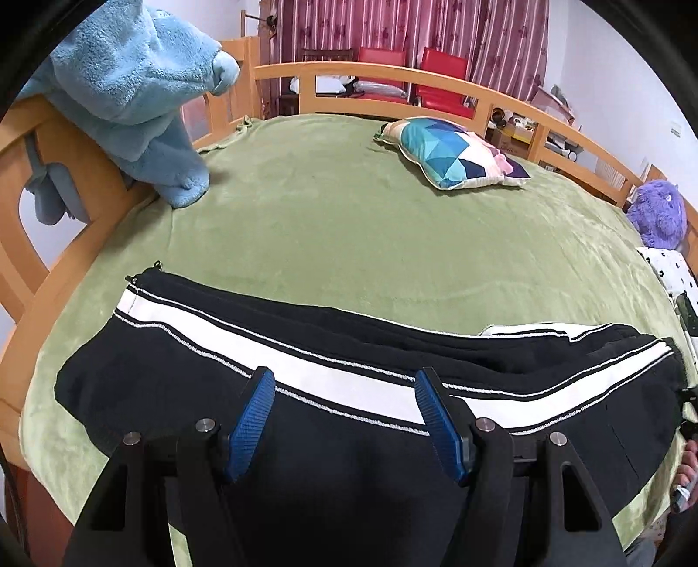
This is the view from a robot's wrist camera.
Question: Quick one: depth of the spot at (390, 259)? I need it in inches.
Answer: 14.0

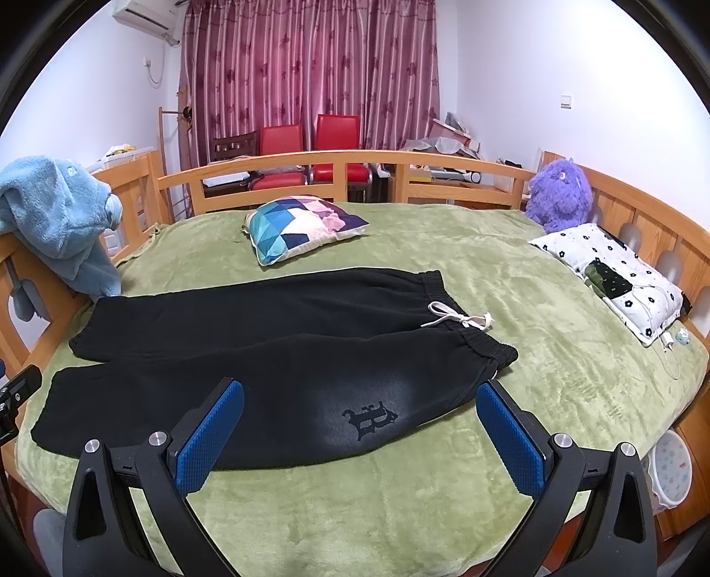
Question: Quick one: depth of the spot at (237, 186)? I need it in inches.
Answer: 65.7

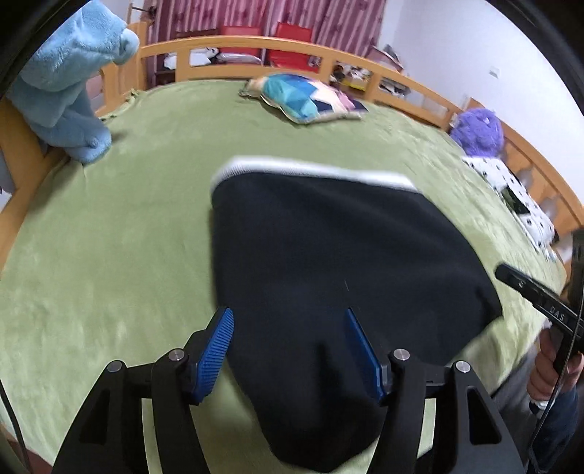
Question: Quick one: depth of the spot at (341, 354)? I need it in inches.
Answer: 5.7

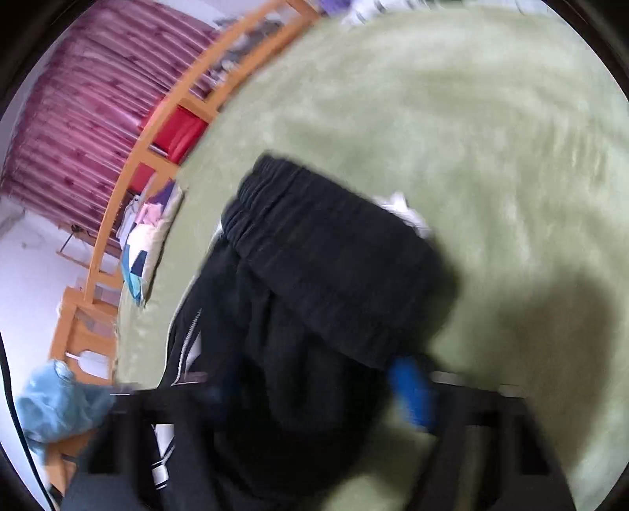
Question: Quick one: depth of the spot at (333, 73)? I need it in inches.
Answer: 11.7

